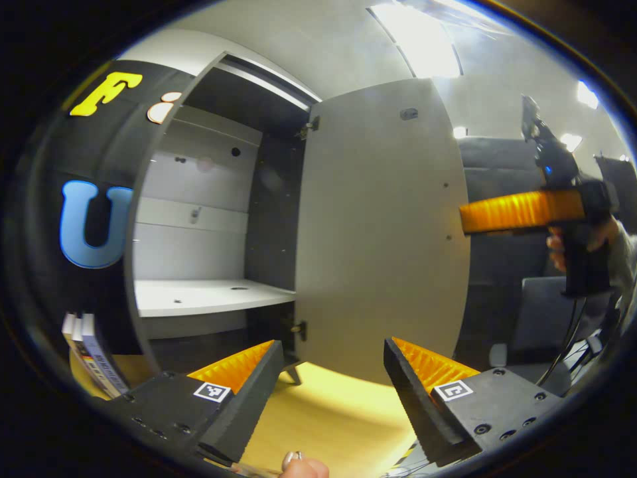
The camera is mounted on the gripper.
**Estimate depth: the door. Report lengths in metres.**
0.361 m

